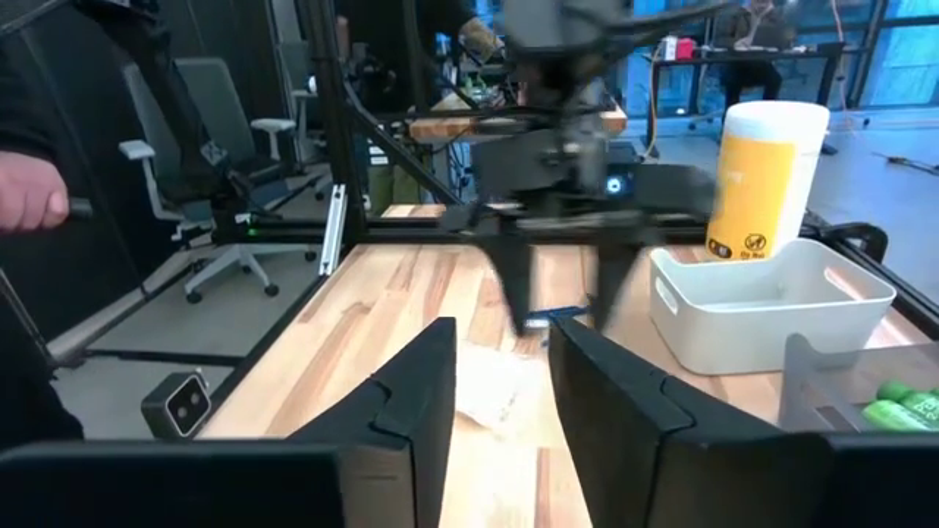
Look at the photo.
Operator: 10 centimetres forward along the gripper axis — would that still leave it short of the green tube at (885, 412)?
[a] No
[b] Yes
Robot: b
Operator: Compared with the jaws, is the green tube at (885, 412) on the left or the right?
[a] left
[b] right
Robot: b
Operator: Is it an upward or downward move in the gripper's image to point at the green tube at (885, 412)?
[a] down
[b] up
Robot: a
